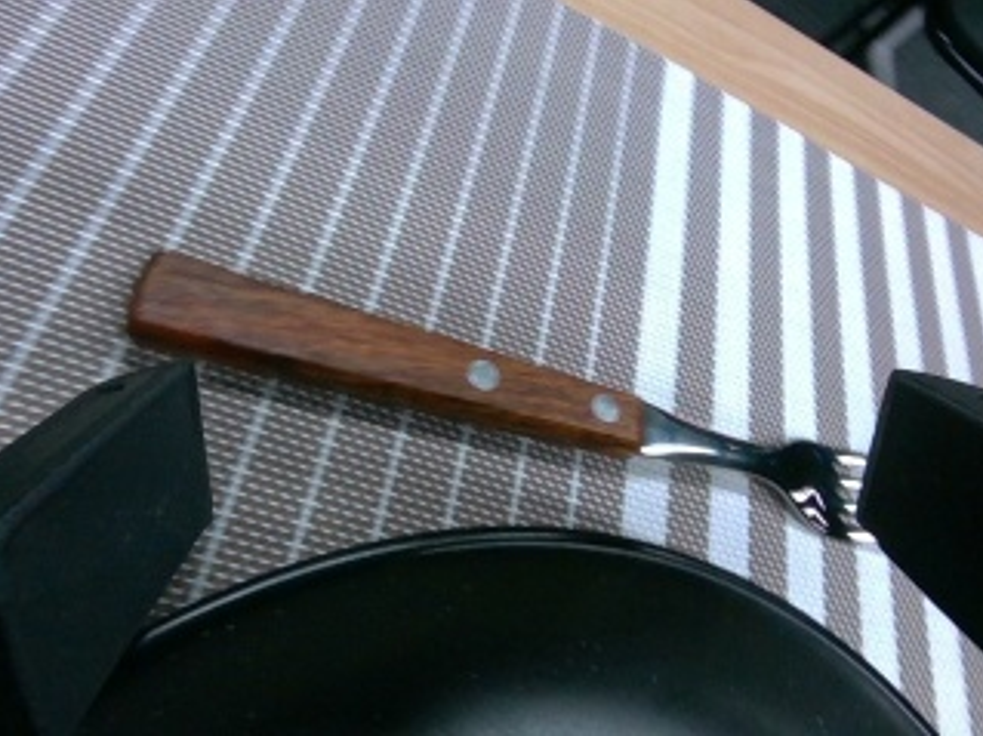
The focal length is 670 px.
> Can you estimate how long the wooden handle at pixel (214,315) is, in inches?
Best guess, 3.9 in.
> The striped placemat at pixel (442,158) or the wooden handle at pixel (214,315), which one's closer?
The nearer one is the wooden handle.
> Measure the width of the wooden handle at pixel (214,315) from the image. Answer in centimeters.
That'd be about 1.4 cm.
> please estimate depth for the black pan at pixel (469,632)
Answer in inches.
Roughly 3.3 in.
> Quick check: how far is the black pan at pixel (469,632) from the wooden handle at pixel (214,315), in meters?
Close to 0.067 m.
